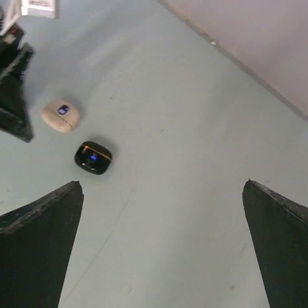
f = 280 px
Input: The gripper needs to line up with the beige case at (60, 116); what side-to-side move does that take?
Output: 162 millimeters to the left.
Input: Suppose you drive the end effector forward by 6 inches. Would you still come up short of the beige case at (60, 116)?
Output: Yes.
